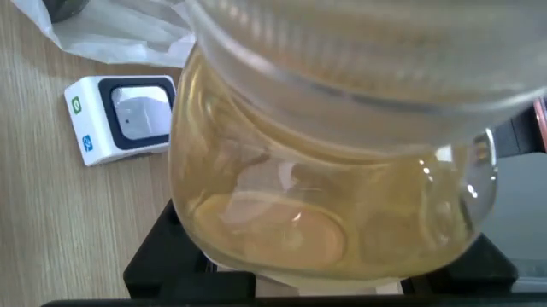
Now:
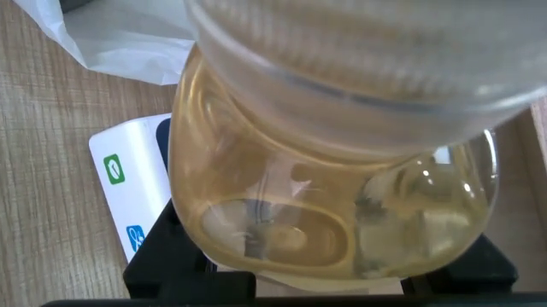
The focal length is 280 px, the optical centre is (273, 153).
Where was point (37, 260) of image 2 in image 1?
[34, 147]
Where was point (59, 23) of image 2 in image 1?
[49, 27]
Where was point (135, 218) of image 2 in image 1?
[87, 131]
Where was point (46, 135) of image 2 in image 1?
[42, 86]
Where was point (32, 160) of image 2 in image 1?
[33, 98]
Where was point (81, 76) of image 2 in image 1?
[63, 57]
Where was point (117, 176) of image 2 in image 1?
[79, 109]
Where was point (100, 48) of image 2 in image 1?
[72, 41]
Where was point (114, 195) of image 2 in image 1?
[77, 120]
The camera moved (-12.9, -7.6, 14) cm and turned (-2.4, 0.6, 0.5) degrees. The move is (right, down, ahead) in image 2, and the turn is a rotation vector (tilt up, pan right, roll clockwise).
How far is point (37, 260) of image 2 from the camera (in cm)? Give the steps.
Same point in image 1: (34, 147)
Lens distortion: small
Corrected for the turn = (34, 147) rotated by (2.4, -0.6, -0.5) degrees = (28, 137)
Parallax in y = 137 − 260 = -123 px
Pixels from centre = 137 − 153 = -16 px
Depth = (focal length × move down − pixels from centre × move ahead) ÷ parallax = (280 × (-7.6) − (-16) × 14) ÷ (-123) = (-2128 − (-224)) ÷ (-123) = -1904 ÷ (-123) = 15.5 cm
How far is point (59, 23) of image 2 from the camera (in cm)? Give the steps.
Same point in image 1: (49, 27)
Lens distortion: small
Corrected for the turn = (49, 27) rotated by (2.4, -0.6, -0.5) degrees = (38, 13)
Parallax in x = 38 − 59 = -21 px
Pixels from centre = 38 − 273 = -235 px
Depth = (focal length × move right − pixels from centre × move ahead) ÷ parallax = (280 × (-12.9) − (-235) × 14) ÷ (-21) = (-3612 − (-3290)) ÷ (-21) = -322 ÷ (-21) = 15.3 cm
